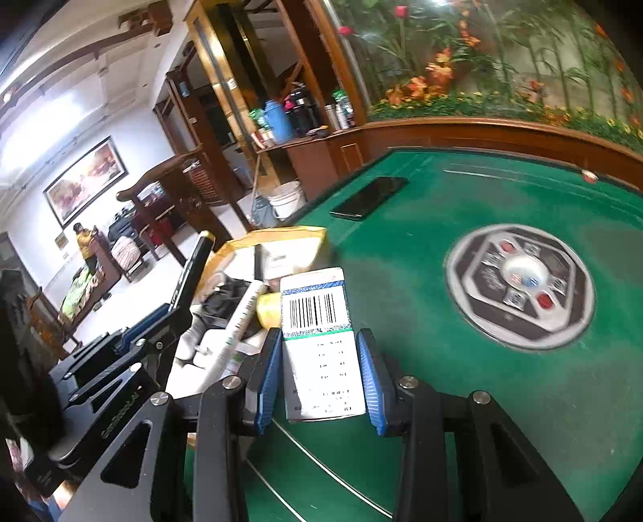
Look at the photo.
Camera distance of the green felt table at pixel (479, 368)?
16.1 cm or so.
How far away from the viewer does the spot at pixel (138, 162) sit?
Roughly 342.7 cm from the viewpoint.
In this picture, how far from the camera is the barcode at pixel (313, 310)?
It's 12.2 cm away.
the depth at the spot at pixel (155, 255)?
It's 309.7 cm away.
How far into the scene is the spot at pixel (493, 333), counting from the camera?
Close to 17.7 cm.
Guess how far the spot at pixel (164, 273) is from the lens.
Somewhere near 262.5 cm.
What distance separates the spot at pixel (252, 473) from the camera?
Maybe 14.9 cm.
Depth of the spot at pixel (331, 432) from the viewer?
Its depth is about 16.6 cm.
